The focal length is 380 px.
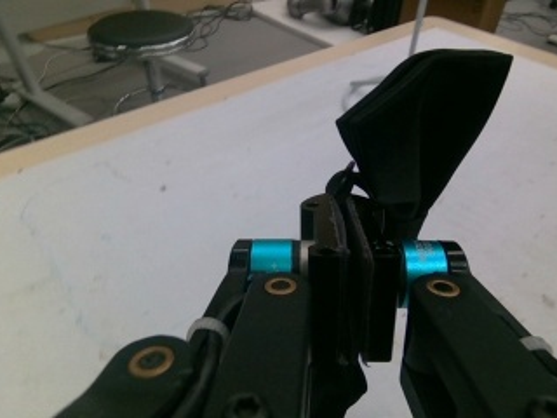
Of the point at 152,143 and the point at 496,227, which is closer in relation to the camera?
the point at 496,227

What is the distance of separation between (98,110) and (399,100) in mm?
1744

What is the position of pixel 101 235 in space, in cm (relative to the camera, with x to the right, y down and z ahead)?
(-12.2, 1.9, 27.0)

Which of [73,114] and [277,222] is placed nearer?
[277,222]

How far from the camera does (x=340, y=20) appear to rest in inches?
89.30

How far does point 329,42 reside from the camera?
214.1cm

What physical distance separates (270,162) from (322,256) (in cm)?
25.5

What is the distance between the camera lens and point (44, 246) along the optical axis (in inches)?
10.36

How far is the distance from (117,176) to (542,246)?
13.04 inches

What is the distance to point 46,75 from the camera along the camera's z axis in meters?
1.838

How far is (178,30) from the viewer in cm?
115.1

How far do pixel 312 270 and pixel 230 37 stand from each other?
94.96 inches

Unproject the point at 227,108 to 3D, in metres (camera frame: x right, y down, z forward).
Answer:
(-0.053, -0.104, 0.395)

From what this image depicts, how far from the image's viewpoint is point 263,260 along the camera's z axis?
85mm

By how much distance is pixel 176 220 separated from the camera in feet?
0.921

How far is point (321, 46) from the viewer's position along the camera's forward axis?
2164 millimetres

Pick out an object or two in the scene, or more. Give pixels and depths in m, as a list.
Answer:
- fabric [425,122]: 0.097 m

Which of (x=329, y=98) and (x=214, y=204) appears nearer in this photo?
(x=214, y=204)
